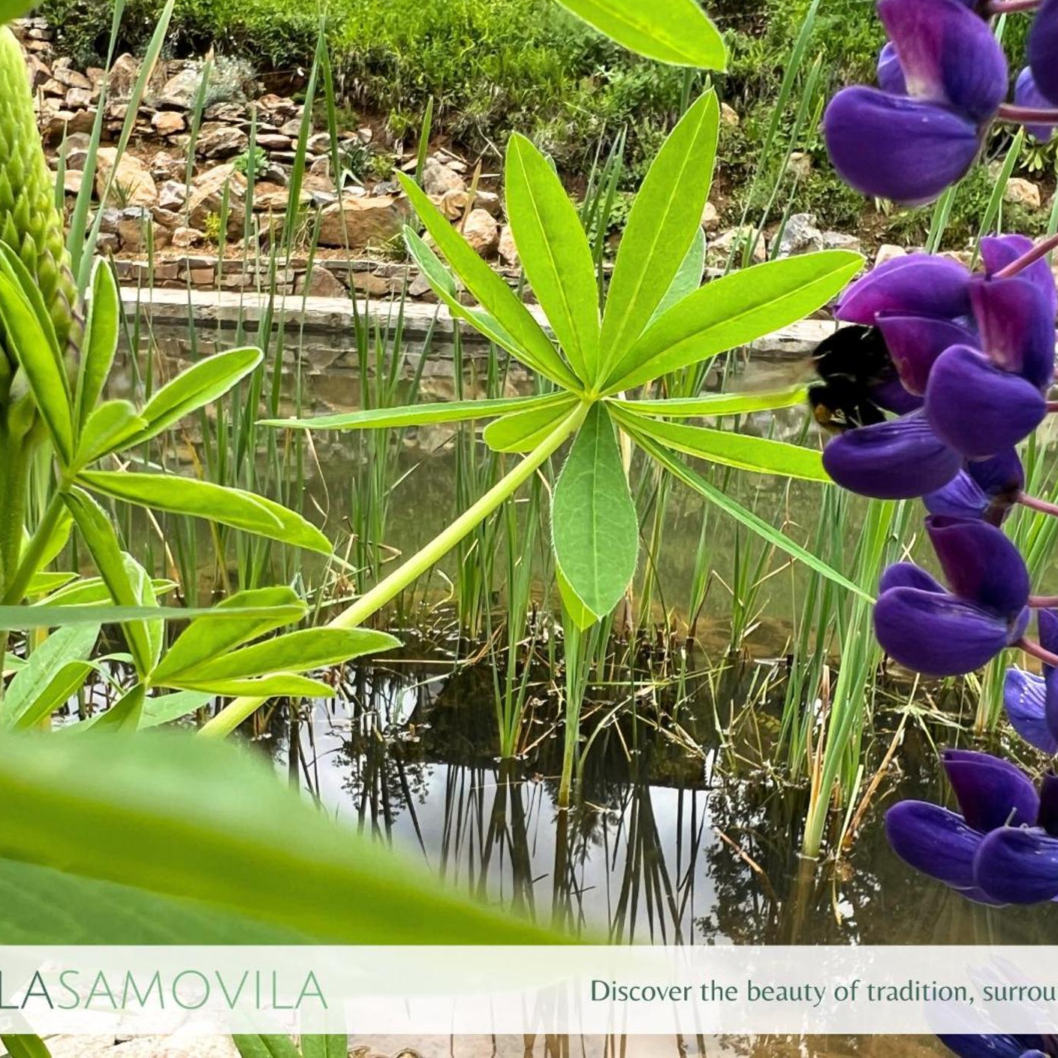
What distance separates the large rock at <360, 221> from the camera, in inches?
167.6 in or so.
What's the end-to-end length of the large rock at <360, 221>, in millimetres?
Roughly 306 mm at its longest.
